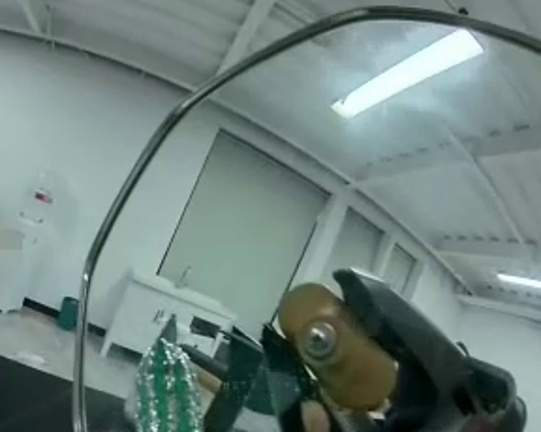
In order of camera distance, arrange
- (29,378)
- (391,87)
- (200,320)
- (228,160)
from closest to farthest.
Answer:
1. (29,378)
2. (391,87)
3. (200,320)
4. (228,160)

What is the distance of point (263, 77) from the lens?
2.75 metres

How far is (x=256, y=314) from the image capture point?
319.8 cm

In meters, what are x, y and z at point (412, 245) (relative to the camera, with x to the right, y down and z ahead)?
(2.111, 0.343, 4.345)

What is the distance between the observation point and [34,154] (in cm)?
220.4

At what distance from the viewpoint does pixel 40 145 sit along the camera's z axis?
224.2 centimetres

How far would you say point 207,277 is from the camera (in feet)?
9.71

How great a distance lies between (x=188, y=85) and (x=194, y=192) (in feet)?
3.60

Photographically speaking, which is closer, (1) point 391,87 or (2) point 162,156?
(1) point 391,87

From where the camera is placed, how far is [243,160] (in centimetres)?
328.1

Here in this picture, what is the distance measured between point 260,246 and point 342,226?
114.5cm

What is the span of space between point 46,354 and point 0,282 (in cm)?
86.0

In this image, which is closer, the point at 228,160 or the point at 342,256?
the point at 228,160

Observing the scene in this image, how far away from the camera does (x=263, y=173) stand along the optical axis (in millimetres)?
3386

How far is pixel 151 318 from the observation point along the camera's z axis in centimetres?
213.4

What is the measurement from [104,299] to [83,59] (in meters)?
2.58

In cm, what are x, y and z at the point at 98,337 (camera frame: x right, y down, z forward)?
(-160.6, 111.8, 217.8)
